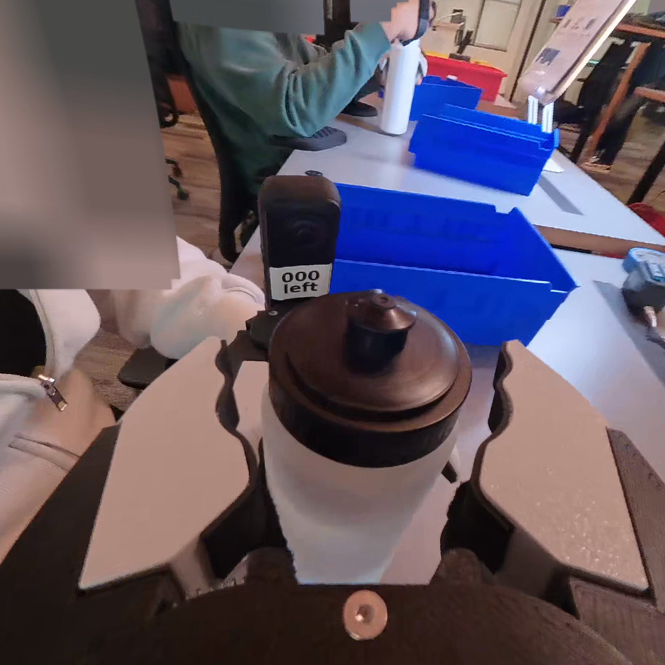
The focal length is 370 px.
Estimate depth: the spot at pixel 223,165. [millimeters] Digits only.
1067
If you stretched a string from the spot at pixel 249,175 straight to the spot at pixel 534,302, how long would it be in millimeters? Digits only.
874
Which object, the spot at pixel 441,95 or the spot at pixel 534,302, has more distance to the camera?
spot at pixel 441,95
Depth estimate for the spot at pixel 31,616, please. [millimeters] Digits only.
54
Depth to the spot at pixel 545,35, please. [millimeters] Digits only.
4875
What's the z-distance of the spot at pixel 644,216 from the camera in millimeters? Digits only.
2237
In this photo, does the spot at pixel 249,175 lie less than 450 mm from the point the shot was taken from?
no
